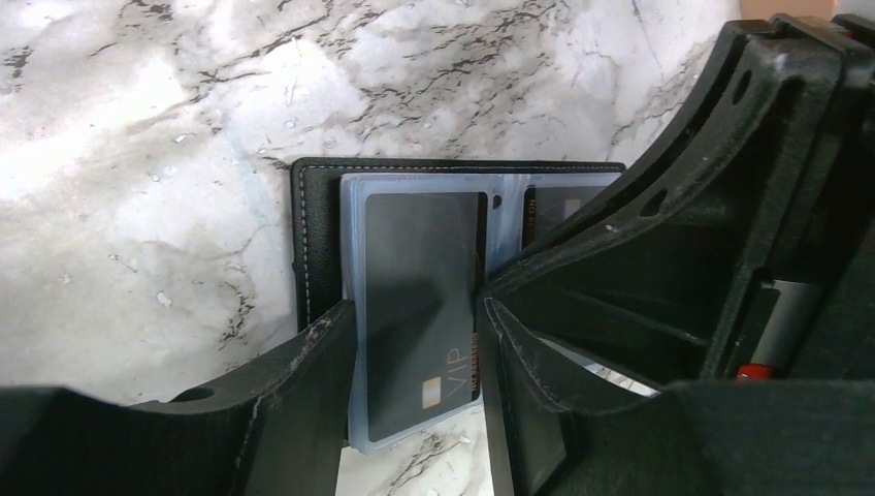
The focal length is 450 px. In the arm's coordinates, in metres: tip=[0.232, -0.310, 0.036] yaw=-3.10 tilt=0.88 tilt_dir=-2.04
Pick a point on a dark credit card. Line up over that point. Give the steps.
Dark credit card: pixel (412, 239)
Spot straight below the gripper: (405, 303)
Error right in the image ≈ 0.002 m
Error up in the image ≈ 0.023 m
Image right, in the arm's axes = (cos(yaw), sin(yaw)) = (cos(-3.10), sin(-3.10)) = (-0.999, -0.042)
Image up, in the arm's axes = (-sin(yaw), cos(yaw)) = (0.042, -0.999)
Move = error right · image right + error up · image up = 0.002 · (-0.999, -0.042) + 0.023 · (0.042, -0.999) = (-0.001, -0.023) m
New position = tip + move = (0.232, -0.310) + (-0.001, -0.023) = (0.231, -0.333) m
Length of the move = √((-0.001)² + (-0.023)²) = 0.023 m
Lined up before the move (within 0.02 m)? 0.023 ≥ 0.02, so no
